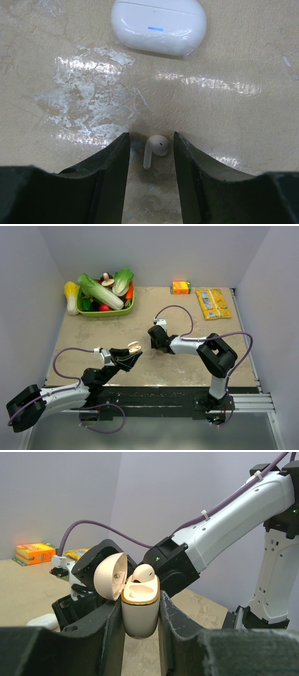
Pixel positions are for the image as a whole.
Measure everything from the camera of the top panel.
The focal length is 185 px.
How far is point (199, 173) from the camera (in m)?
0.070
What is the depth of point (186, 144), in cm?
11.3
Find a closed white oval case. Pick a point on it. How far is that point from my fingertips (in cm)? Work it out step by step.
Where the fingertips would meet: pixel (151, 136), depth ≈ 14.9 cm
Closed white oval case: pixel (159, 21), depth ≈ 11.9 cm
Forward = object depth - fingertip depth = 11.9 - 14.9 = -3.0 cm
Right of the fingertips ≈ 0.6 cm
Down from the fingertips ≈ -7.9 cm
Distance = √(forward² + right² + down²) = √((-3.0)² + 0.6² + (-7.9)²) = 8.5 cm
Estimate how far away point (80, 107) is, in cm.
15.4
